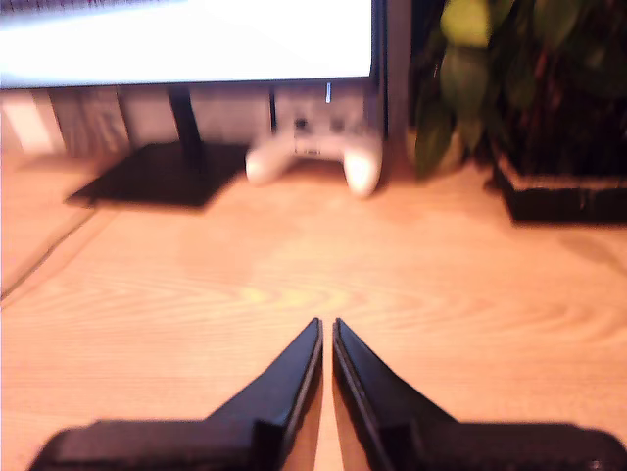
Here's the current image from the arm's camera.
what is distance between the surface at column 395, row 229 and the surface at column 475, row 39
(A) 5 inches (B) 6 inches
B

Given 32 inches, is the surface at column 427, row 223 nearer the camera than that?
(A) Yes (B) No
A

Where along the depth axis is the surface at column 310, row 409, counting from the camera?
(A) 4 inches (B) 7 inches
A

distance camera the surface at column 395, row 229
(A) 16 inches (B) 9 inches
A

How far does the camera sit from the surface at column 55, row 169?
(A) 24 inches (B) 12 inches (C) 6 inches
A

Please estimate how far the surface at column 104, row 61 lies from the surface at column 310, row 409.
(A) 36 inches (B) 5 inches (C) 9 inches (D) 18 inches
D

